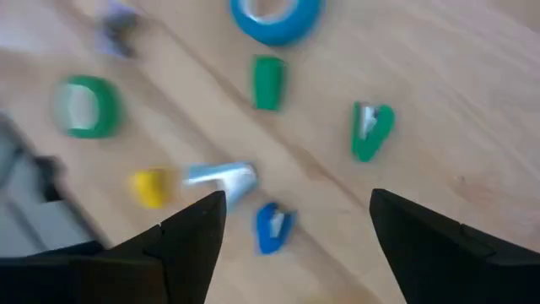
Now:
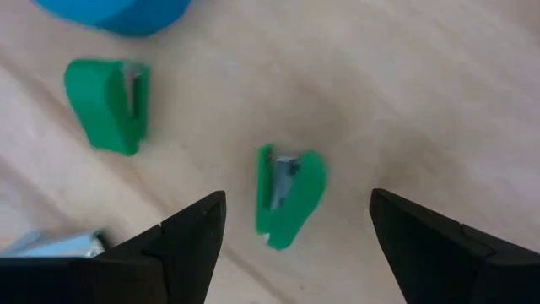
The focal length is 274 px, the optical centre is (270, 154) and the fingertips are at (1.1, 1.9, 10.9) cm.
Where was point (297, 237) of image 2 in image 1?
[377, 153]
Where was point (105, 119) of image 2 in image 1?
[269, 90]
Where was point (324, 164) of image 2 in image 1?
[393, 112]
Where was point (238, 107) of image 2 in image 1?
[341, 82]
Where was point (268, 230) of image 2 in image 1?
[358, 150]
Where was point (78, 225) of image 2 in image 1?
[236, 159]
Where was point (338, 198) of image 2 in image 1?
[402, 133]
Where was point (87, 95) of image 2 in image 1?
[262, 76]
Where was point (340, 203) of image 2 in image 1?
[403, 137]
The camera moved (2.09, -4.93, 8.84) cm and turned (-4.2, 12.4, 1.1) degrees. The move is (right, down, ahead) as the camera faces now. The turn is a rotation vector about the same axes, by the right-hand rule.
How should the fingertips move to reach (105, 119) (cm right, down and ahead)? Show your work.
Same point in image 1: (269, 90)
Lens distortion: small
With the camera's turn undone = (269, 90) rotated by (4.2, -12.4, -1.1) degrees = (207, 67)
Disparity in x = 207 - 105 = 102 px
Pixels from centre = 207 - 270 = -63 px
Depth = (focal length * move right - pixels from centre * move ahead) / disparity = (274 * 2.09 - (-63) * 8.84) / 102 = (572.66 - (-556.92)) / 102 = 1129.58 / 102 = 11.1 cm
Right of the camera = (x - centre x) * depth / focal length = (105 - 270) * 11.1 / 274 = -6.7 cm
Down from the camera = (y - centre y) * depth / focal length = (119 - 154) * 11.1 / 274 = -1.4 cm
From the fingertips = (right, down, depth) - fingertips = (-6.7, -1.4, 11.1) - (1.1, 1.9, 10.9) = (-7.8, -3.3, 0.2) cm
Between the fingers? no
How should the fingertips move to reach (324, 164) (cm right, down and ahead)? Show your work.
Same point in image 1: (393, 112)
Lens distortion: small
With the camera's turn undone = (393, 112) rotated by (4.2, -12.4, -1.1) degrees = (327, 93)
Disparity in y = 93 - 164 = -71 px
Pixels from centre = 93 - 154 = -61 px
Depth = (focal length * move down - pixels from centre * move ahead) / disparity = (274 * (-4.93) - (-61) * 8.84) / (-71) = (-1350.82 - (-539.24)) / (-71) = -811.58 / (-71) = 11.4 cm
Right of the camera = (x - centre x) * depth / focal length = (324 - 270) * 11.4 / 274 = 2.2 cm
Down from the camera = (y - centre y) * depth / focal length = (164 - 154) * 11.4 / 274 = 0.4 cm
From the fingertips = (right, down, depth) - fingertips = (2.2, 0.4, 11.4) - (1.1, 1.9, 10.9) = (1.1, -1.5, 0.5) cm
Between the fingers? maybe
